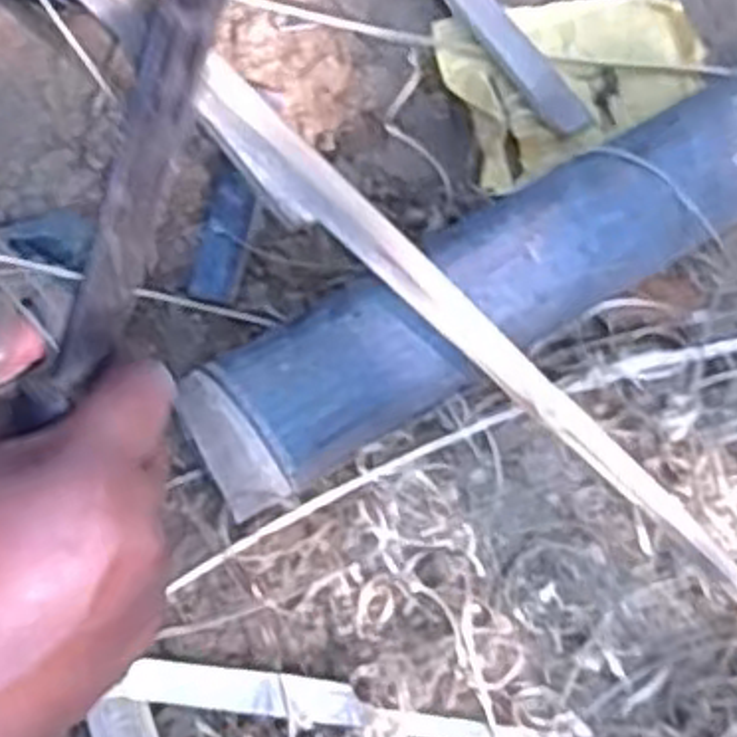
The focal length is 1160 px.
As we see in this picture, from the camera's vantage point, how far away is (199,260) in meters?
0.795

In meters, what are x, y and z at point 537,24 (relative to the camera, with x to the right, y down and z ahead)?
(0.127, -0.259, 0.876)

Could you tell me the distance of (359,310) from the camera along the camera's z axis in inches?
27.32

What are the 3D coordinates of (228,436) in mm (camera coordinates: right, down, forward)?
(-80, 39, 661)

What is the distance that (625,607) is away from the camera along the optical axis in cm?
72.0

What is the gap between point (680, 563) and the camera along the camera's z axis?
2.389 feet

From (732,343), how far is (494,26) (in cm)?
29.4

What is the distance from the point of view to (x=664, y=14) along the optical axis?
34.05 inches

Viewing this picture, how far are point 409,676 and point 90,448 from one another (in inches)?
16.47

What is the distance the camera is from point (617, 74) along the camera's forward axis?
2.830 feet

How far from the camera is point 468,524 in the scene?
729 millimetres

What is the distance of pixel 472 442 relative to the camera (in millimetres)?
746

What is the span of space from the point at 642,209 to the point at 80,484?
0.489 metres

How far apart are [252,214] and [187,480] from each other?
189mm

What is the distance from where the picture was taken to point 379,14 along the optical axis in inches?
35.10

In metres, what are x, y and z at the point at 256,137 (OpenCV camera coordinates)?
(-0.037, -0.076, 0.381)

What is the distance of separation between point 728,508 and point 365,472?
0.229m

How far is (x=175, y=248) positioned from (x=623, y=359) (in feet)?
1.024
